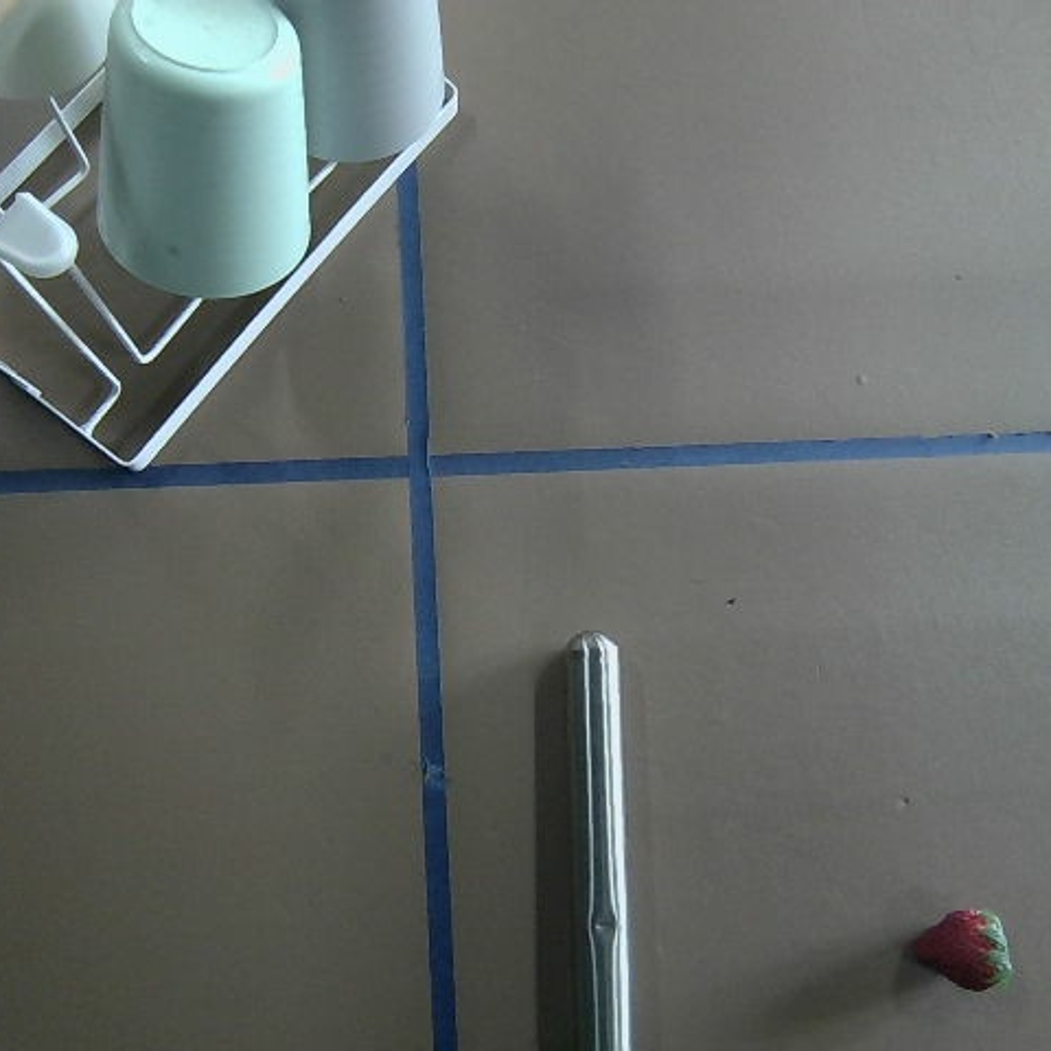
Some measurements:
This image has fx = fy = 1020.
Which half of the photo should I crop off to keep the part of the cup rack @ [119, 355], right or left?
right
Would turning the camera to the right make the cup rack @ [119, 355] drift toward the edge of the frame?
yes
